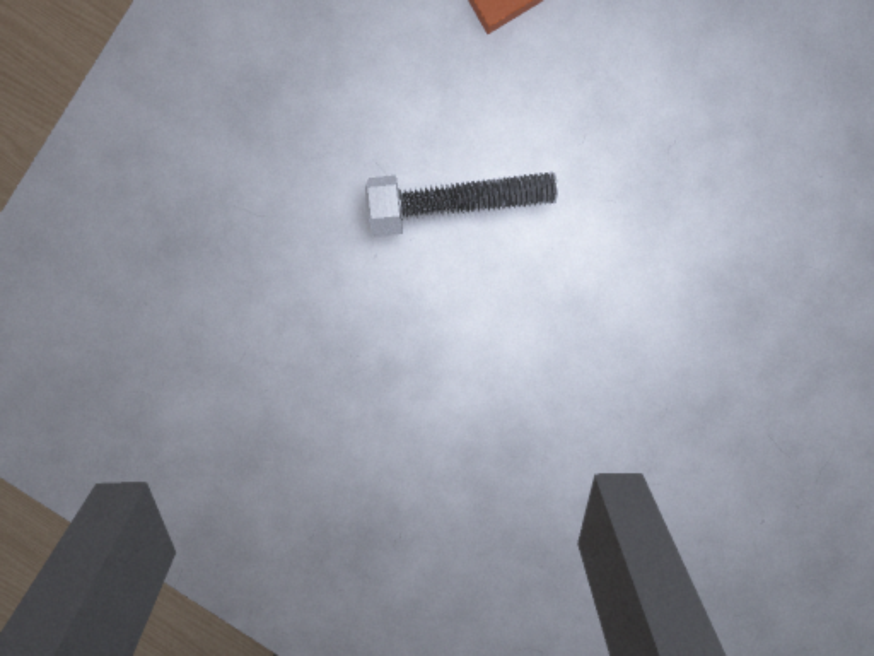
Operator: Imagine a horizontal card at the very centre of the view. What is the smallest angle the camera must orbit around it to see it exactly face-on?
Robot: 4°
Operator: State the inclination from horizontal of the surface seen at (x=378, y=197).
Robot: 2°
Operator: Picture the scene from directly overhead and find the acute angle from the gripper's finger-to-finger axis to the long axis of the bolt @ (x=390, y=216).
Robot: 6°
